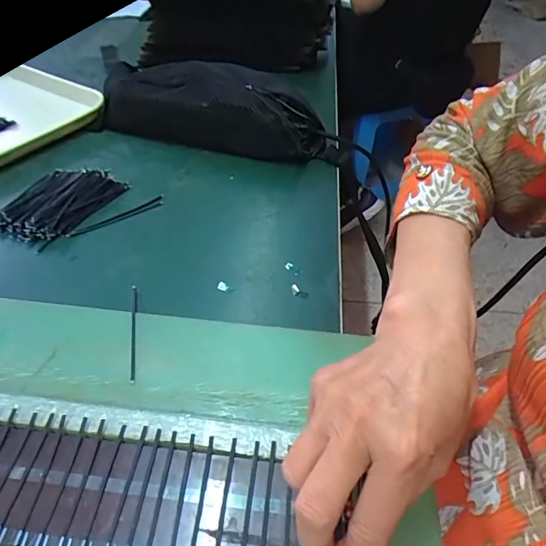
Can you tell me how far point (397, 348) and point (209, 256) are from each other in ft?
0.680

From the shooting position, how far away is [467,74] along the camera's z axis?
4.051 feet

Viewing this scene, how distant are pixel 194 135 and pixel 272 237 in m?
0.182

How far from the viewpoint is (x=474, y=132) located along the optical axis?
326 millimetres

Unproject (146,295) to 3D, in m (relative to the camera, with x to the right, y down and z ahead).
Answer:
(-0.103, 0.019, 0.353)

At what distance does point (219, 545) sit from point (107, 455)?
3.39 inches

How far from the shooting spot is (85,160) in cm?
49.9

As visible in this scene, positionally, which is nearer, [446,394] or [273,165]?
[446,394]

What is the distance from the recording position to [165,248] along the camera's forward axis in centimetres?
39.7

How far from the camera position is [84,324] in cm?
33.2

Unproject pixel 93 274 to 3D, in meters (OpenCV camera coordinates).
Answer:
(-0.150, 0.001, 0.363)

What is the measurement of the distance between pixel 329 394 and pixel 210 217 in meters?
0.258

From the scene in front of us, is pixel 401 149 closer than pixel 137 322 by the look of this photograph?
No

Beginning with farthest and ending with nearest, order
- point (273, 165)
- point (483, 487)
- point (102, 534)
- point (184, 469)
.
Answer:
point (273, 165), point (483, 487), point (184, 469), point (102, 534)

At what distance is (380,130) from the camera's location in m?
1.352

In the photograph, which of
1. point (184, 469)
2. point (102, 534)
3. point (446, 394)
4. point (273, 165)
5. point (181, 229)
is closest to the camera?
point (446, 394)

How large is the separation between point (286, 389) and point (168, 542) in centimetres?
11.3

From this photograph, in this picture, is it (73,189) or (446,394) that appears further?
(73,189)

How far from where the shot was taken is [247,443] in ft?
0.890

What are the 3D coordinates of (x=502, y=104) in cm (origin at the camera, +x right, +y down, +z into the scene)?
(16.4, -12.0, 31.2)

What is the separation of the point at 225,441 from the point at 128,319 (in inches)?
5.05

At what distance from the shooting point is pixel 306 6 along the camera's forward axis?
1.886 feet

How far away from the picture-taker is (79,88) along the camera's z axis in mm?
559
